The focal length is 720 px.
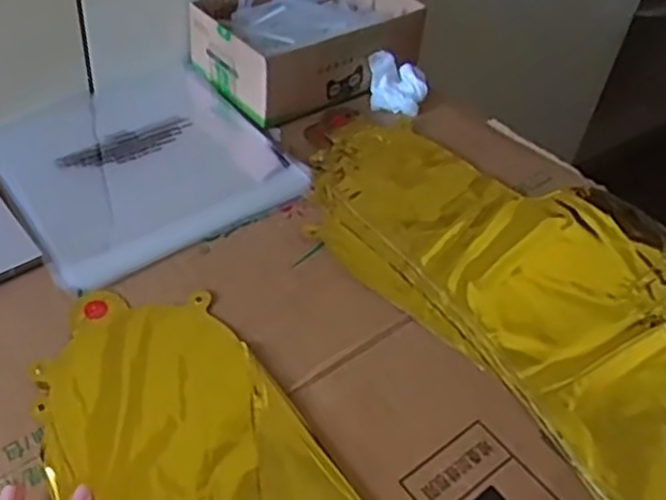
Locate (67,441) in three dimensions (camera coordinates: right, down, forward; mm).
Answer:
(-148, 107, 397)

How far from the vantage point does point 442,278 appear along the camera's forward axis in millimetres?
513

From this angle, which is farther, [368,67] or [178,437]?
[368,67]

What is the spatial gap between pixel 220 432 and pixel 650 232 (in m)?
0.379

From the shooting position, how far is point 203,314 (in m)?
0.475

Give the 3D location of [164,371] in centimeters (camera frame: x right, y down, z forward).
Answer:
(-10.4, 7.4, 44.2)

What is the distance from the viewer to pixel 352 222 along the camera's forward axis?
21.73 inches

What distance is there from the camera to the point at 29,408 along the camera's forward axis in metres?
0.413

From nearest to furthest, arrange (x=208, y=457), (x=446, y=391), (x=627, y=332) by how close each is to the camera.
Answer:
(x=208, y=457)
(x=446, y=391)
(x=627, y=332)

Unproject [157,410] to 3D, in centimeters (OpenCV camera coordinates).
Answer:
(-10.4, 9.4, 42.4)

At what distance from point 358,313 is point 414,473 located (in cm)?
10.9

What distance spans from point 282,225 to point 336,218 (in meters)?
0.042

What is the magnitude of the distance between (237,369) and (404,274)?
0.141 m

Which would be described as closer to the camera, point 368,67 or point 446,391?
point 446,391

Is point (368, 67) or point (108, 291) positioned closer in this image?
point (108, 291)

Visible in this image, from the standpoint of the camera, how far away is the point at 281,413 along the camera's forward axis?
1.413ft

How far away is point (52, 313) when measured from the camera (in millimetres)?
459

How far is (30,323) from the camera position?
0.451m

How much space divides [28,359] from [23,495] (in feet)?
0.290

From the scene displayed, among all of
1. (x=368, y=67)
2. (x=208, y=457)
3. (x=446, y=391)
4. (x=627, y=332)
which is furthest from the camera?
(x=368, y=67)

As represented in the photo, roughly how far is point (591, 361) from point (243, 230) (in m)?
0.248

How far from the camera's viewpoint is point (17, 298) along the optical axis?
0.462 m

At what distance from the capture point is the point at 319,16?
69.9 cm
